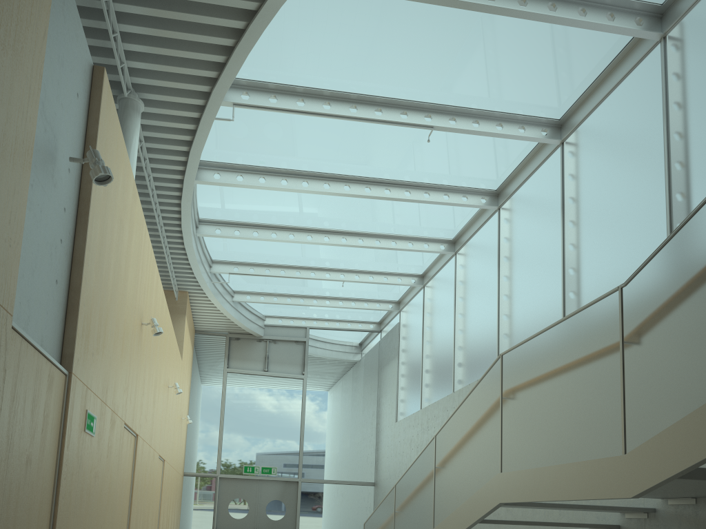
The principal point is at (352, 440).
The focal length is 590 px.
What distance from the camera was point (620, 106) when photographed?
20.1 feet

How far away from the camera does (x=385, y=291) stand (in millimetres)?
13081

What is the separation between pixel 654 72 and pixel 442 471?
4375 millimetres

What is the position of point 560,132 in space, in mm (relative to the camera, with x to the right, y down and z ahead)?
(2565, -3792, 7227)

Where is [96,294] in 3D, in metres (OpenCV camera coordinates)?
(-1.77, -1.01, 4.06)

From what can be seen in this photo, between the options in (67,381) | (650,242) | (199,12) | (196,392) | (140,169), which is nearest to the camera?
(67,381)

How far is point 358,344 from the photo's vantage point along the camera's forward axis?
50.3 feet

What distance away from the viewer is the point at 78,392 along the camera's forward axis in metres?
3.76

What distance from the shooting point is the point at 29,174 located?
264 cm

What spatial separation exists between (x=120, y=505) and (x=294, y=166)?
5.14 meters

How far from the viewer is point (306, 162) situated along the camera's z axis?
7914 mm

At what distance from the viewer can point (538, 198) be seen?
7.72 m

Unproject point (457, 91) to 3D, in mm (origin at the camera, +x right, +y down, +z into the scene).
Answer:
(1171, -3909, 6565)

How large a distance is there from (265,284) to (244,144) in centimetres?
512

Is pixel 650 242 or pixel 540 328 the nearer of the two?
pixel 650 242

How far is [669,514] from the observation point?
198 inches

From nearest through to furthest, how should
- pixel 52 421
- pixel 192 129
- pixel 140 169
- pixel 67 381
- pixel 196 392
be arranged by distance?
pixel 52 421 < pixel 67 381 < pixel 192 129 < pixel 140 169 < pixel 196 392

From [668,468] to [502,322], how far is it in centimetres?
586

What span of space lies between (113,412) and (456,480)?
10.4 ft

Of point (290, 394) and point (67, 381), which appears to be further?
point (290, 394)

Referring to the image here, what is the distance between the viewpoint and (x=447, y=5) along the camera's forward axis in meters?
5.13

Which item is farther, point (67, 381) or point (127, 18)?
point (127, 18)

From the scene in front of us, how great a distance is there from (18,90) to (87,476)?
2487 mm
